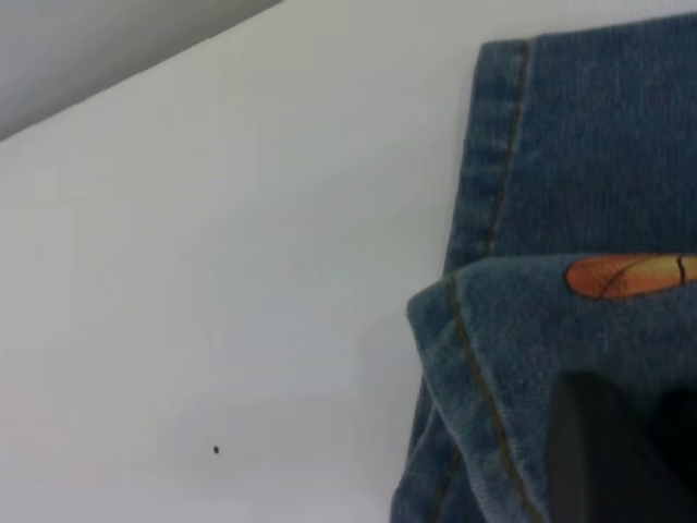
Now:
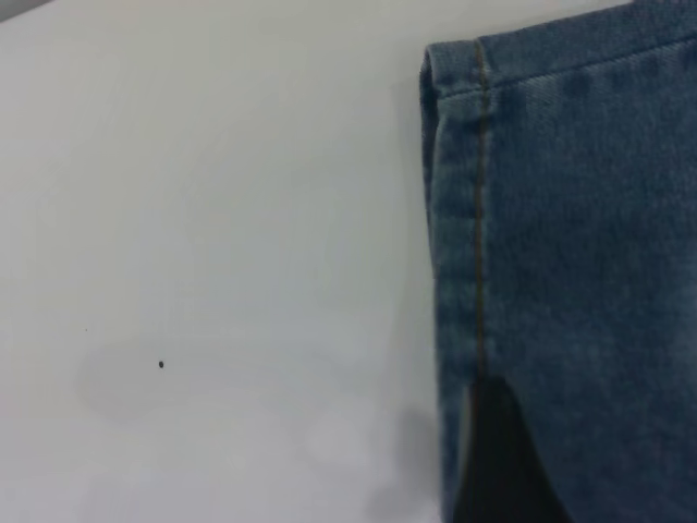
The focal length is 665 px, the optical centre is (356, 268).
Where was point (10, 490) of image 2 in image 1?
out of view
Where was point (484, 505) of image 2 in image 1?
on the gripper
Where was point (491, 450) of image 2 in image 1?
on the gripper
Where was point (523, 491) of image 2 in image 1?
on the gripper
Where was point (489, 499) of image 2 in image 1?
on the gripper
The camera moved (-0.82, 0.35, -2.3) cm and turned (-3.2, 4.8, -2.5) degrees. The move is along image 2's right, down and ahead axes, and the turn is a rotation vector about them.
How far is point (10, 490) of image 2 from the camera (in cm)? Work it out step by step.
Match in image 1: out of view, so can't triangulate
Estimated depth ≈ 24.9 cm
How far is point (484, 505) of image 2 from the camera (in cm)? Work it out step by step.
Match in image 1: it moves with the camera, so can't triangulate
Estimated depth ≈ 8.4 cm
